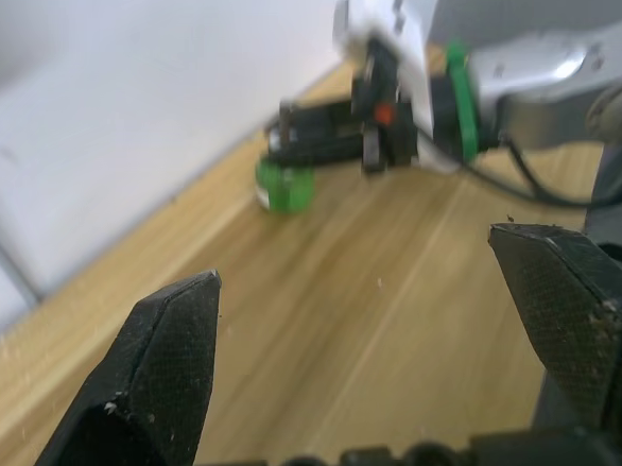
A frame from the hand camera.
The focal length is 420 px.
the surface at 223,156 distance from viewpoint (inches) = 15.4
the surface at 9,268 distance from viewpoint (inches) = 10.2
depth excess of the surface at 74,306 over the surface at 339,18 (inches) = 2.1
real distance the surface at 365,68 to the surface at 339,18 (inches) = 1.1
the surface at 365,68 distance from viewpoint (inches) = 8.6
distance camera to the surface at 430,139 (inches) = 9.4
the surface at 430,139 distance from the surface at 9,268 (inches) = 10.5
